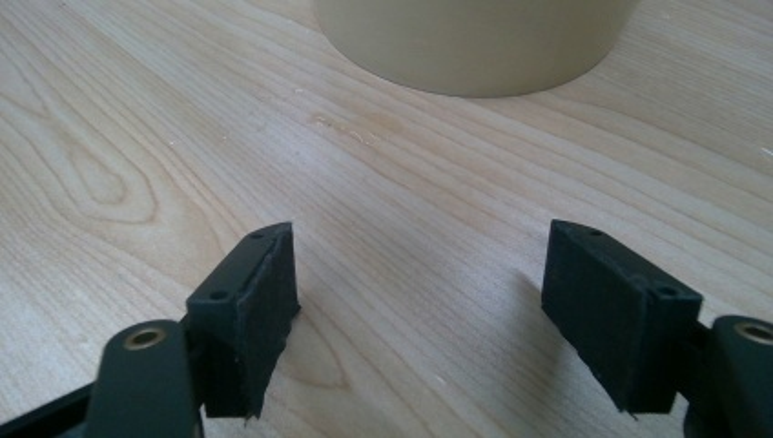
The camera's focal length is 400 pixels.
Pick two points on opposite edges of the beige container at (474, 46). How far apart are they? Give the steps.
Real size ~ 10.5 cm
Edges: (336, 49), (611, 49)
Size in the image = 611 - 336 = 275 px
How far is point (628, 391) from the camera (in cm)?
6.4
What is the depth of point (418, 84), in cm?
14.4
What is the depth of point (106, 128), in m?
0.14
